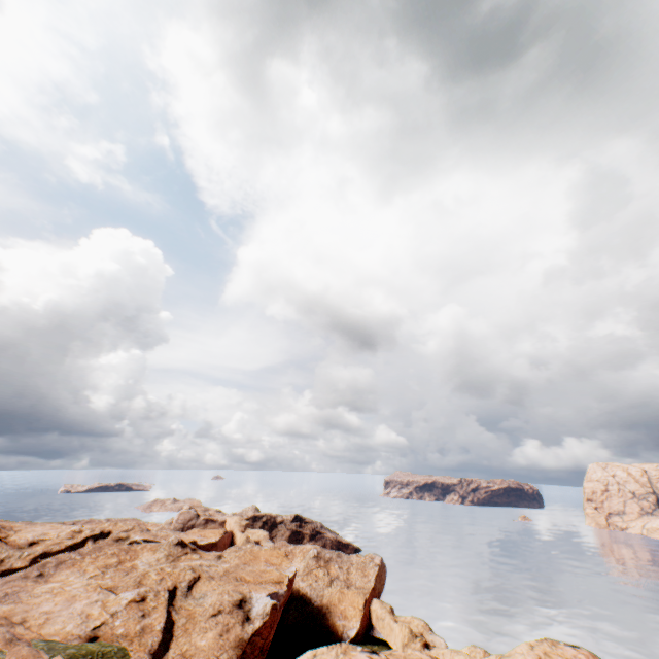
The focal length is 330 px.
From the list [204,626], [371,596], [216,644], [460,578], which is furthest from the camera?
[460,578]

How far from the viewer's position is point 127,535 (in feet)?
203

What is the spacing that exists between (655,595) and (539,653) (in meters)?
71.7

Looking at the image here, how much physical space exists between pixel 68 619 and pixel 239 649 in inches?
676

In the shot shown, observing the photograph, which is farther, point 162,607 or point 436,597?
point 436,597

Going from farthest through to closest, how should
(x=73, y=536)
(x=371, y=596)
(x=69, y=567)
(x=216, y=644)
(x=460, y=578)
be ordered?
1. (x=460, y=578)
2. (x=73, y=536)
3. (x=371, y=596)
4. (x=69, y=567)
5. (x=216, y=644)

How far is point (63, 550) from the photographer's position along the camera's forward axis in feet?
193

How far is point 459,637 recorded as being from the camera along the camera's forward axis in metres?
53.4

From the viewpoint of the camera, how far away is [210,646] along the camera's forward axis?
101ft

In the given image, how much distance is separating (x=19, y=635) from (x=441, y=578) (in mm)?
80980

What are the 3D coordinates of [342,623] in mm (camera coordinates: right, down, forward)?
(1963, 44832, 50250)

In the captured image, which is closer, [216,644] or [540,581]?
[216,644]

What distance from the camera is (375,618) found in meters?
50.5

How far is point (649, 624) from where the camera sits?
198 ft

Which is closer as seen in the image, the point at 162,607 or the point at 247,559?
the point at 162,607

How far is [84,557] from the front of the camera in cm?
4969

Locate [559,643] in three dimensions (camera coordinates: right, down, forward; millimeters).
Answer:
(24336, 33156, 34844)

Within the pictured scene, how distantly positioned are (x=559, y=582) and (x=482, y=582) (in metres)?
19.7

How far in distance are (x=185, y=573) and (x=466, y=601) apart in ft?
189

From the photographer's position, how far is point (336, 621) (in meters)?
50.8

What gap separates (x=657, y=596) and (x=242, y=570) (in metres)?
92.4

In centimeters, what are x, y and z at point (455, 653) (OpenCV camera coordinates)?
(1631, 4186, 4259)

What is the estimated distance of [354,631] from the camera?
48.5 m
